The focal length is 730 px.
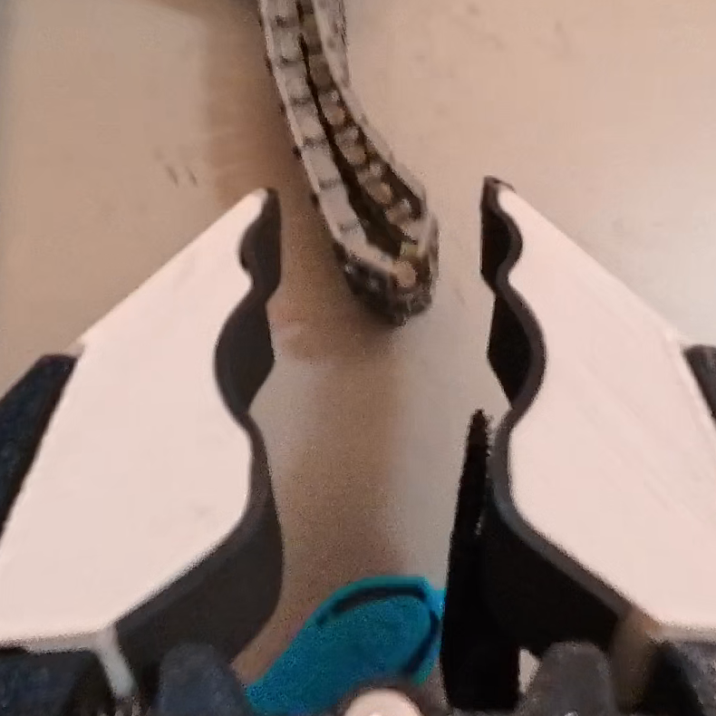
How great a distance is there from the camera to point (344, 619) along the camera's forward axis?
16.7 centimetres

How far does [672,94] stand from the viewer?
0.655ft

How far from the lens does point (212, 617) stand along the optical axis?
0.07 m

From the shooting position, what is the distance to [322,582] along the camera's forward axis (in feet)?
0.58

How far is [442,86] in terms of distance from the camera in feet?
0.67

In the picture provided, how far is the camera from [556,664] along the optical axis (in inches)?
2.43

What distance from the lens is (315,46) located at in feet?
0.57

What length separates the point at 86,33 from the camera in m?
0.21
